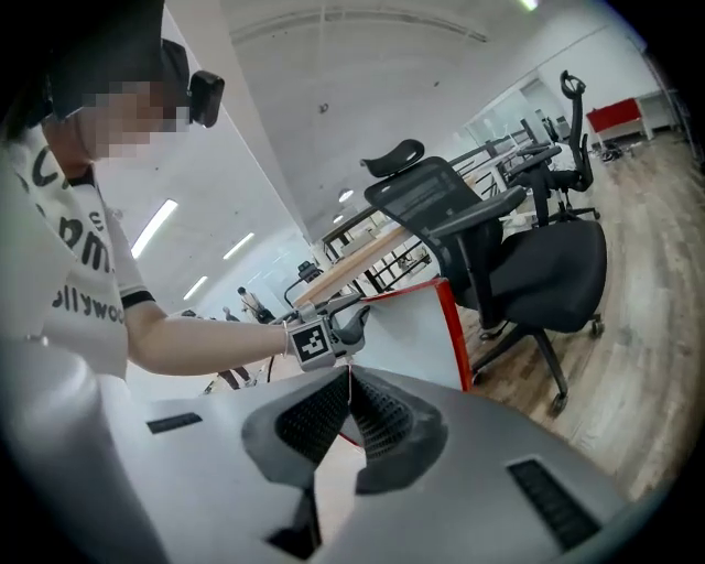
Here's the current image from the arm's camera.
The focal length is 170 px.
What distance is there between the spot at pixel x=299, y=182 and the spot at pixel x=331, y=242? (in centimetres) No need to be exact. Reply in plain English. Around 415 cm.
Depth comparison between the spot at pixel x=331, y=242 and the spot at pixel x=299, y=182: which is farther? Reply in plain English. The spot at pixel x=299, y=182 sits farther back.
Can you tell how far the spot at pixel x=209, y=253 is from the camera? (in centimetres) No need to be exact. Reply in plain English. About 465 cm.
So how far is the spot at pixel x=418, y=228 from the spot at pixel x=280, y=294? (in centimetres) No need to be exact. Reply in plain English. About 580 cm.
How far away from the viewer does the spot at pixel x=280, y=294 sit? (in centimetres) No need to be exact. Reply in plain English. Depth: 567 cm.
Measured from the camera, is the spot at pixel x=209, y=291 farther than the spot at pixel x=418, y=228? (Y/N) Y
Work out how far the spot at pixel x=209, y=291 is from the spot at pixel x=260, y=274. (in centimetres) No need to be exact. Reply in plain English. Roughly 218 cm in a straight line.
